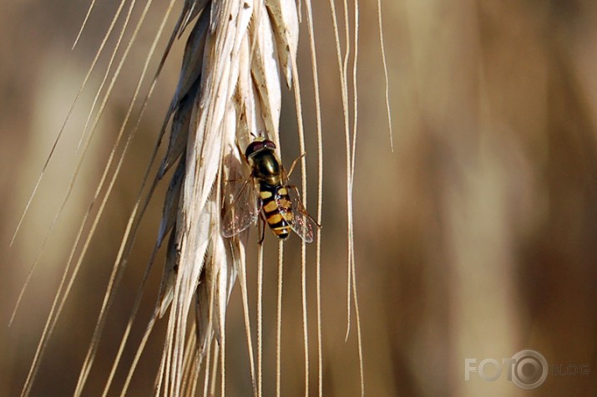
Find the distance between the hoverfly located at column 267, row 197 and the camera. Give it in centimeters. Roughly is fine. Roughly 10 centimeters from the viewpoint.
